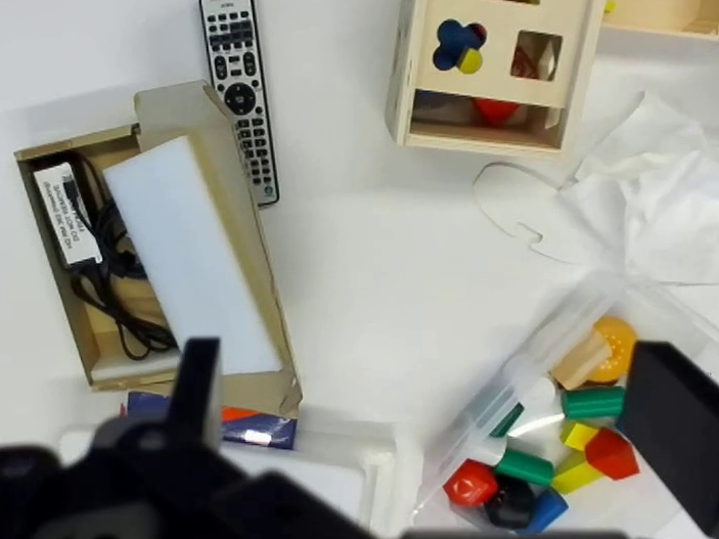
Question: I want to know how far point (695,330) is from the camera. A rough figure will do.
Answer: 79 centimeters.

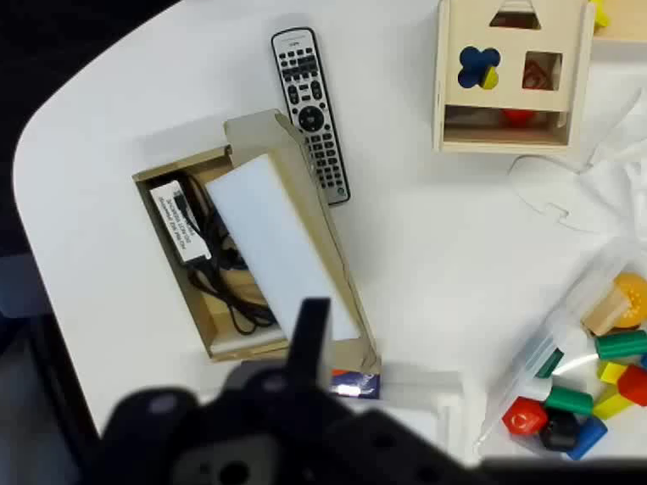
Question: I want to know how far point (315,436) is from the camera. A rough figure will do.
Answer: 9 centimeters.

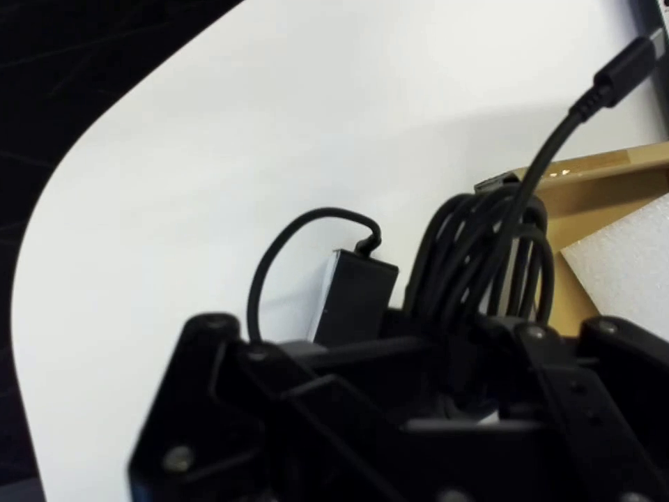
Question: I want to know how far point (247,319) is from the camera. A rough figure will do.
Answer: 29 centimeters.

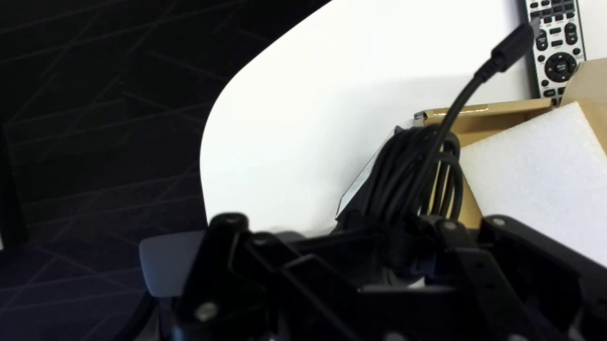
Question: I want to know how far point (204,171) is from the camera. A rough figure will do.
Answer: 45 centimeters.

